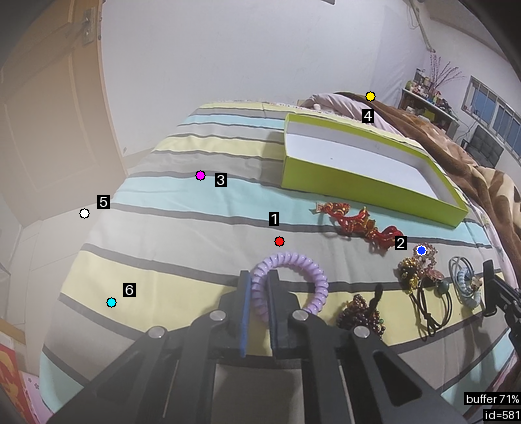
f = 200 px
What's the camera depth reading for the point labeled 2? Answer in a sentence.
I'd estimate 15.1 cm.
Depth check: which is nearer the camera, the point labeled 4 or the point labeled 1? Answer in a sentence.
The closer one is the point labeled 1.
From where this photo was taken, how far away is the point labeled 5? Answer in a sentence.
It's roughly 80.7 cm from the lens.
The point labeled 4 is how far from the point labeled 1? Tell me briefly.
approx 209.7 cm
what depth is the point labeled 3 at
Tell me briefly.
Maybe 19.5 cm.
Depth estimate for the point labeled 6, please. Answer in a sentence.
The camera is 10.3 cm from the point labeled 6.
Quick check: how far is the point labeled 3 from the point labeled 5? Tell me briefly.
Close to 108.5 cm.
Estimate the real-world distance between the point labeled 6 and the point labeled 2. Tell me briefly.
Close to 27.3 cm.
